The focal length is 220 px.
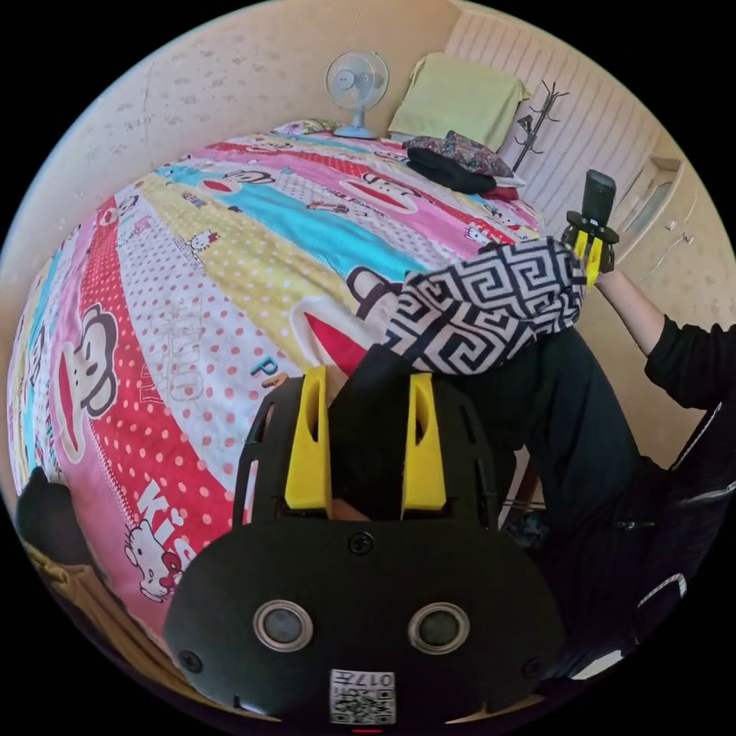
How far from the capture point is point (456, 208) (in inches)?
17.54

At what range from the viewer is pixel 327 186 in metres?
0.39

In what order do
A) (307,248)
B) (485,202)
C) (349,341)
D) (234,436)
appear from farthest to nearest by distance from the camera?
(485,202) > (307,248) > (349,341) > (234,436)

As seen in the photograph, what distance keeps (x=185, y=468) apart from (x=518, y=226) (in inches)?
36.20

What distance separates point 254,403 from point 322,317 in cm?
10.6

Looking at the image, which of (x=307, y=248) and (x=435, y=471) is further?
(x=307, y=248)

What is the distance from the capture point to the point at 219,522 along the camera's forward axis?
120 millimetres

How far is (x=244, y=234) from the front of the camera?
0.26 metres

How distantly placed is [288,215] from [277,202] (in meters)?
0.07

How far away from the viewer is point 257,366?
0.588 ft

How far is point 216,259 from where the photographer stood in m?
0.23

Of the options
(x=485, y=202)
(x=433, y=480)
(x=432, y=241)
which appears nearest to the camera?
(x=433, y=480)

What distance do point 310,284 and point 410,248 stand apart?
0.620 feet

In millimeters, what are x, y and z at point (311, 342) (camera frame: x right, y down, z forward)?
(-54, -32, 198)

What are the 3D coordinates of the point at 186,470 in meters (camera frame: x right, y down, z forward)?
(-0.150, 0.078, 0.129)

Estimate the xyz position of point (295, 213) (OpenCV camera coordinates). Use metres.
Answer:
(-0.129, -0.283, 0.303)

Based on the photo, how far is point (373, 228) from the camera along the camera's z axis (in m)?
0.32

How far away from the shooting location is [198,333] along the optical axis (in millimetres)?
182

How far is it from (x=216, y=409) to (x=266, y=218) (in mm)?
321

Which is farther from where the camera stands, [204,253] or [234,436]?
[204,253]

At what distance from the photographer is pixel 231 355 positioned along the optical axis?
7.08 inches

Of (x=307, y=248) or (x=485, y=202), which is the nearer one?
(x=307, y=248)

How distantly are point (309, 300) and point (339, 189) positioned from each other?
1.268 feet
